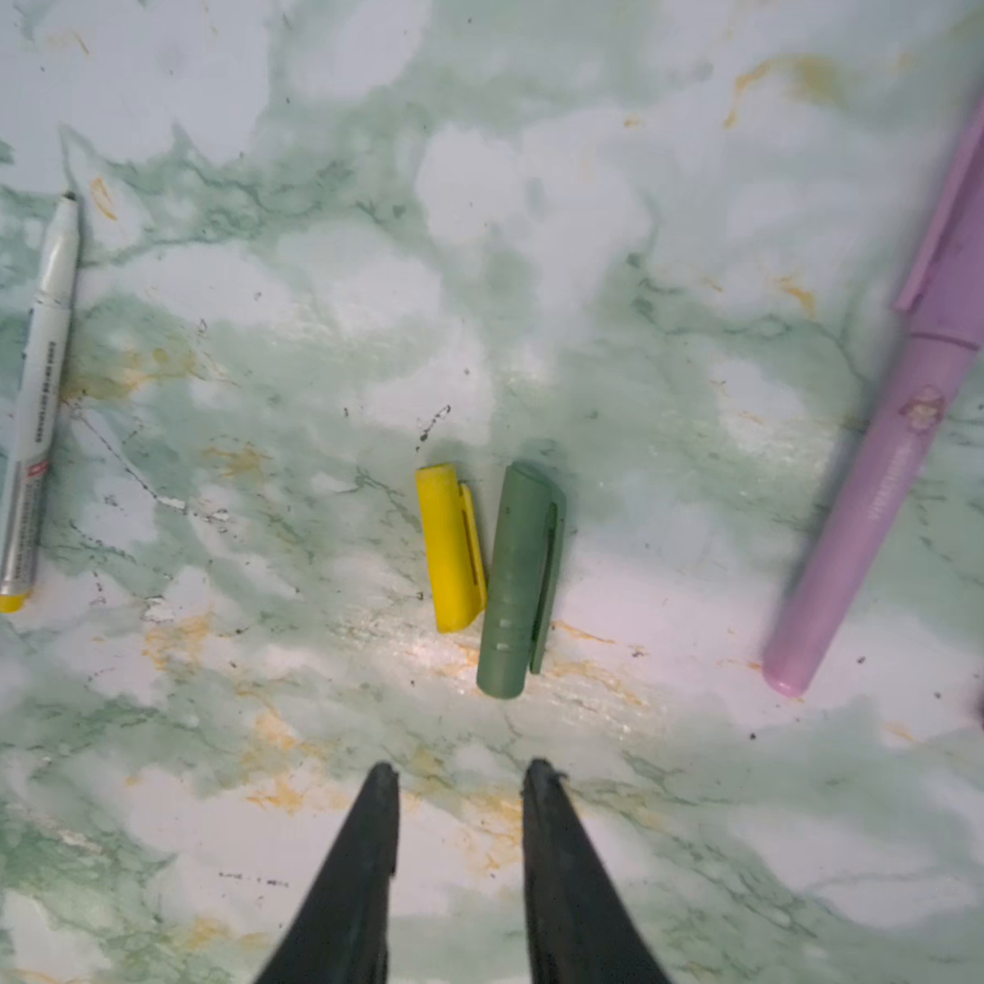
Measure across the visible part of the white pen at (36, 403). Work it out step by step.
Real size ≈ 13.0 cm
Edge pixels: (7, 612), (66, 192)
Size in the image = √((66 - 7)² + (612 - 192)²) = 424 px
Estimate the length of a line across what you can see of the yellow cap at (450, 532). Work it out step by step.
Real size ≈ 4.1 cm
Edge pixels: (440, 465), (464, 627)
Size in the image = √((464 - 440)² + (627 - 465)²) = 164 px
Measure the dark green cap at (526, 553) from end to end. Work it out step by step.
Real size ≈ 5.7 cm
Edge pixels: (506, 698), (538, 471)
Size in the image = √((538 - 506)² + (698 - 471)²) = 229 px
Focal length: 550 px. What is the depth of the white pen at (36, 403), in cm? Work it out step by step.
Depth = focal length · real size / size in the image = 550 · 13.0 / 424 = 16.9 cm
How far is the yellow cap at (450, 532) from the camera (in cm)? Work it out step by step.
Depth = focal length · real size / size in the image = 550 · 4.1 / 164 = 13.8 cm
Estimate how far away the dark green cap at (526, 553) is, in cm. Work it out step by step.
Depth = focal length · real size / size in the image = 550 · 5.7 / 229 = 13.7 cm
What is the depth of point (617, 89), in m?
0.12
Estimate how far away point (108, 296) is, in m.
0.17
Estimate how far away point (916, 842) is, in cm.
13.7
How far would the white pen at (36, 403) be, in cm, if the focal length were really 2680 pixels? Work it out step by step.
Depth = focal length · real size / size in the image = 2680 · 13.0 / 424 = 82.2 cm
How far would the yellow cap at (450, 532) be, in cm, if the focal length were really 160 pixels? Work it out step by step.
Depth = focal length · real size / size in the image = 160 · 4.1 / 164 = 4.0 cm
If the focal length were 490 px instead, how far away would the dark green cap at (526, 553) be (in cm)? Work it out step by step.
Depth = focal length · real size / size in the image = 490 · 5.7 / 229 = 12.2 cm
